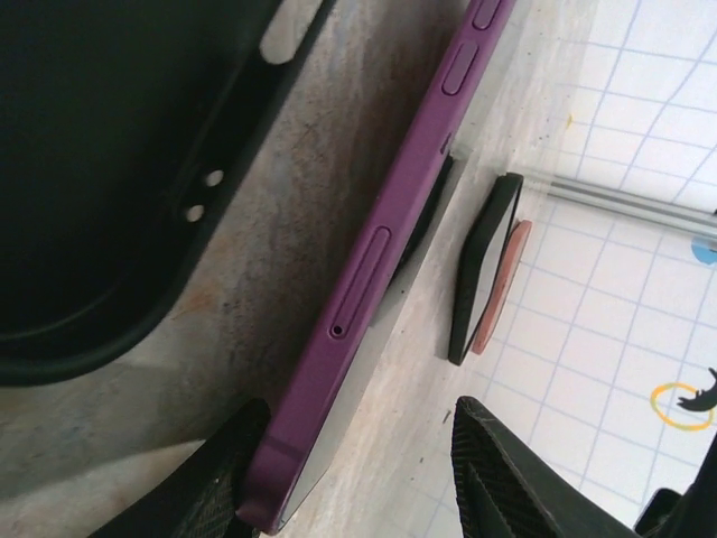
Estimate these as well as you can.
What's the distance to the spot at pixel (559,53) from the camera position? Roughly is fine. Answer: 12 in
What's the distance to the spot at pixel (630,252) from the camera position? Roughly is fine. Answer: 29 in
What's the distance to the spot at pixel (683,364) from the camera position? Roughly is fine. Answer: 26 in
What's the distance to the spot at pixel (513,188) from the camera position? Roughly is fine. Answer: 10 in
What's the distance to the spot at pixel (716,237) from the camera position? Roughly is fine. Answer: 27 in
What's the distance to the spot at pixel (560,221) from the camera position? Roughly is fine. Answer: 31 in
